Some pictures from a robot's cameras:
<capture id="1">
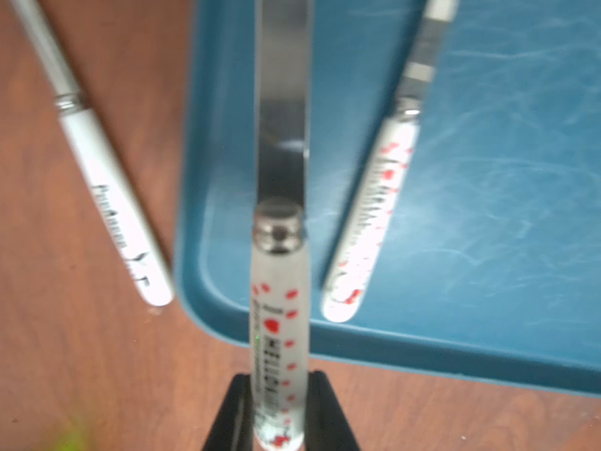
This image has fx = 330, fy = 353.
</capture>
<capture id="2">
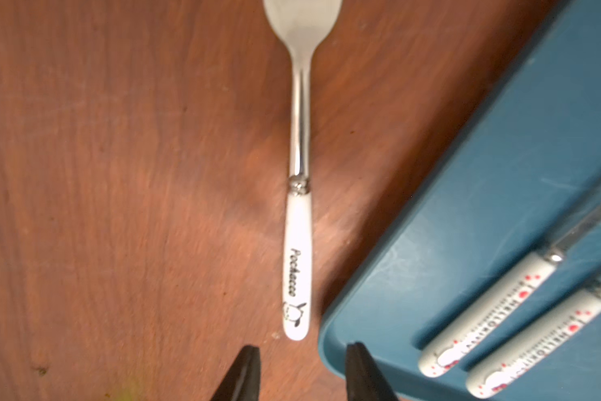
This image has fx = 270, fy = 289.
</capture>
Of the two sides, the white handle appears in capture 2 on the right.
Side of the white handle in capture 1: left.
